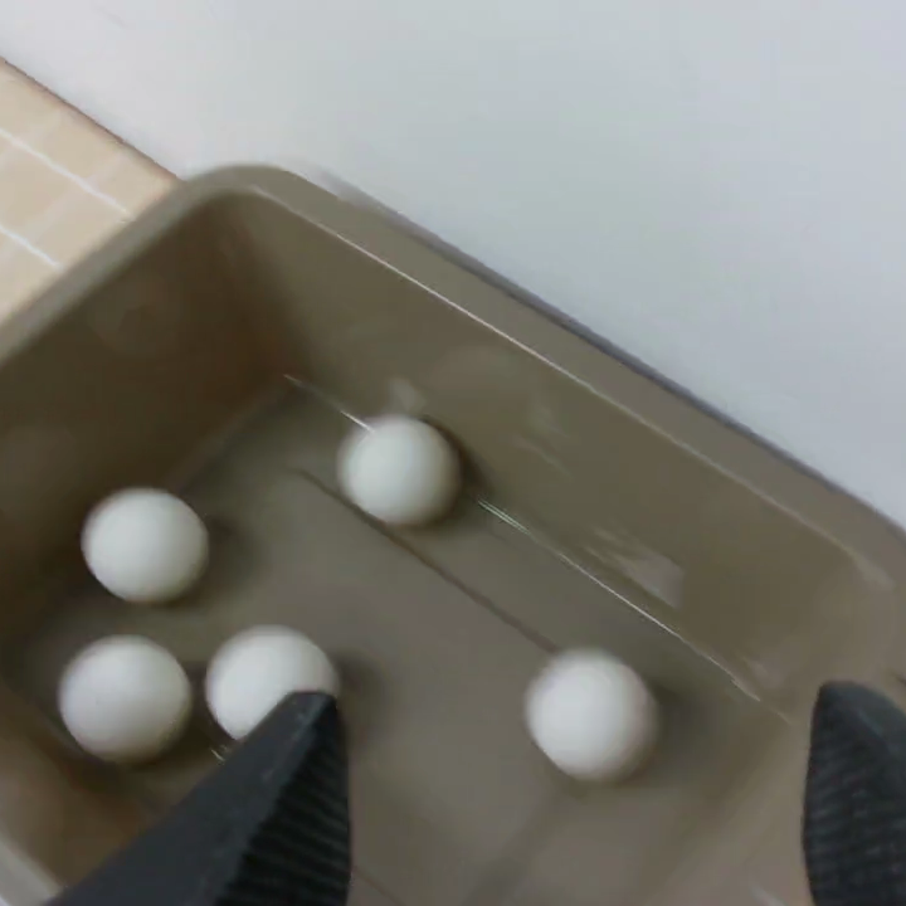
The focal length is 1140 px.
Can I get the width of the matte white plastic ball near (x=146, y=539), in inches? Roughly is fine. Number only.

2

